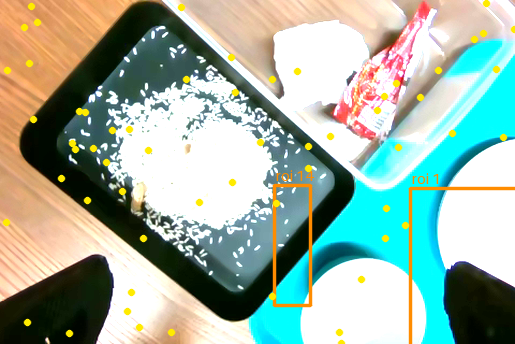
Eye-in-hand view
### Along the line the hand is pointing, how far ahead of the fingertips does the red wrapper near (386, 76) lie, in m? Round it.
0.27 m.

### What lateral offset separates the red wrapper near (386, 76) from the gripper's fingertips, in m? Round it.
Right: 0.10 m.

